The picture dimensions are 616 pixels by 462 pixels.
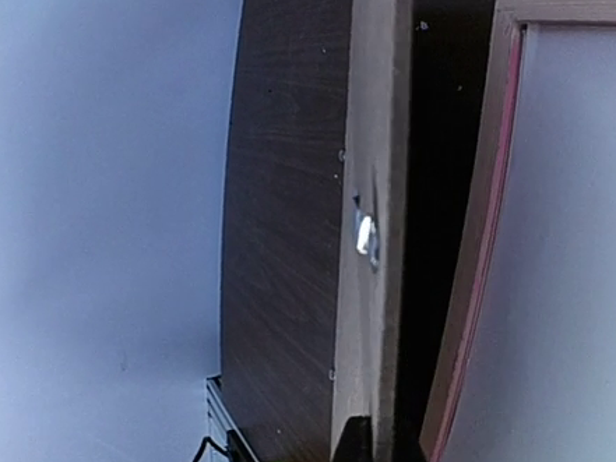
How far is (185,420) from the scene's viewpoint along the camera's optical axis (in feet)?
2.48

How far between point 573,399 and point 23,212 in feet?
2.07

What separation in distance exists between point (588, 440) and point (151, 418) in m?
0.70

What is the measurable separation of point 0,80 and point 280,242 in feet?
1.36

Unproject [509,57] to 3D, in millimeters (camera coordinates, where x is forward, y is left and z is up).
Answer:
(208, -98, 85)

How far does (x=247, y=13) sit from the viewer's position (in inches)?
21.35

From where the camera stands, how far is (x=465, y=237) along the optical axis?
0.808 ft

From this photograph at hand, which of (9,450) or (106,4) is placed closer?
(106,4)

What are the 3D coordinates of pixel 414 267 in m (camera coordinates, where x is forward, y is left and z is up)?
(0.295, -0.067, -0.023)

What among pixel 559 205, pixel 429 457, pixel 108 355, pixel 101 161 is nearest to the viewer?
pixel 559 205

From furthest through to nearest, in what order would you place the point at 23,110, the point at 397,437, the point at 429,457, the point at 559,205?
the point at 23,110, the point at 429,457, the point at 559,205, the point at 397,437

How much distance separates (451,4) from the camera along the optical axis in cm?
24.9

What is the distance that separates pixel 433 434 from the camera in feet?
0.90

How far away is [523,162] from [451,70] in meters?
0.08

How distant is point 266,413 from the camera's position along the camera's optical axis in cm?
54.8

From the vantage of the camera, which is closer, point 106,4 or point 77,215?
point 106,4

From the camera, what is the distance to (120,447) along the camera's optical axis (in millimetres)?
710

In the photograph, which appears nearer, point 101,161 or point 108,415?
point 101,161

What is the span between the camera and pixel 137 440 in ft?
2.37

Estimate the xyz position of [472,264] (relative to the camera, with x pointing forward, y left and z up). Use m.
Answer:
(0.243, -0.088, -0.019)

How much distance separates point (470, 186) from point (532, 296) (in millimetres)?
70

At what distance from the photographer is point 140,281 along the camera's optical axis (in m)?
0.66

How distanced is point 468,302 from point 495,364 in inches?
1.54
